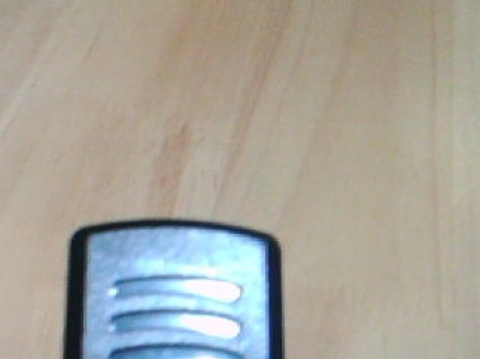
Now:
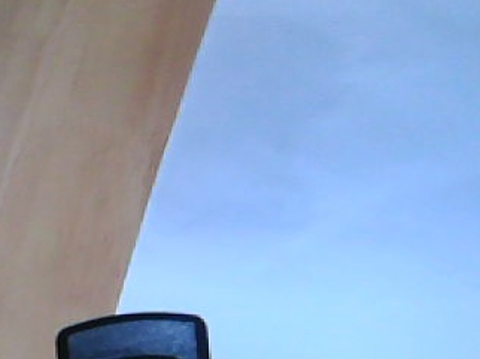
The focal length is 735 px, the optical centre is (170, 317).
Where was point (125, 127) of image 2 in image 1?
[139, 107]
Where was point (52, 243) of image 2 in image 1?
[41, 213]
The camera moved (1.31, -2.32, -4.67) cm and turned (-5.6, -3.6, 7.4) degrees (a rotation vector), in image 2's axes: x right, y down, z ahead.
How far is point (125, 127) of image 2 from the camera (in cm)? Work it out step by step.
Same point in image 1: (139, 107)
Lens distortion: small
With the camera's turn undone = (139, 107) rotated by (5.6, 3.6, -7.4) degrees = (152, 30)
Disparity in y = 30 - 127 = -97 px
Pixels from centre = 30 - 317 = -287 px
Depth = (focal length * move down - pixels from centre * move ahead) / disparity = (735 * (-2.32) - (-287) * (-4.67)) / (-97) = (-1705.2 - 1340.29) / (-97) = -3045.49 / (-97) = 31.4 cm
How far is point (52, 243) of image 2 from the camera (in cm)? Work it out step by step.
Same point in image 1: (41, 213)
Lens distortion: small
With the camera's turn undone = (41, 213) rotated by (5.6, 3.6, -7.4) degrees = (69, 155)
Disparity in y = 155 - 243 = -88 px
Pixels from centre = 155 - 317 = -162 px
Depth = (focal length * move down - pixels from centre * move ahead) / disparity = (735 * (-2.32) - (-162) * (-4.67)) / (-88) = (-1705.2 - 756.54) / (-88) = -2461.74 / (-88) = 28.0 cm
